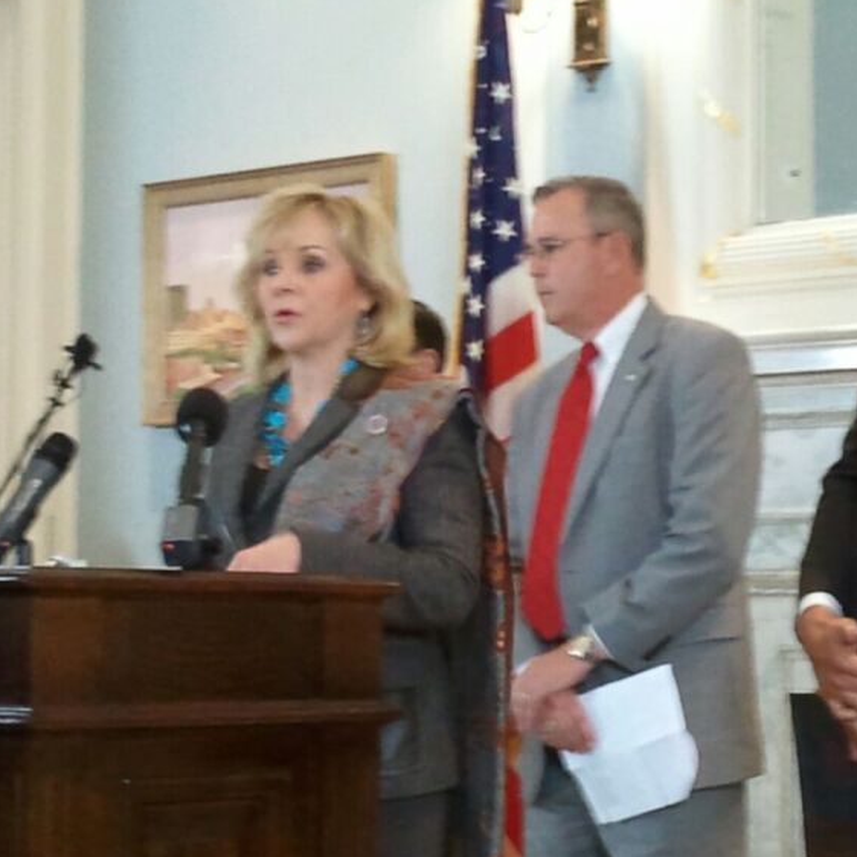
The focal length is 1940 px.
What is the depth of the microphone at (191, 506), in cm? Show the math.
Edges: (197, 388), (189, 570)
Actual size parallel to the image plane ≈ 20.7 cm
Apparent size = √((197 − 189)² + (570 − 388)²) = 182 px
Distance = focal length × actual size ÷ apparent size = 1940 × 20.7 ÷ 182 = 220.6 cm
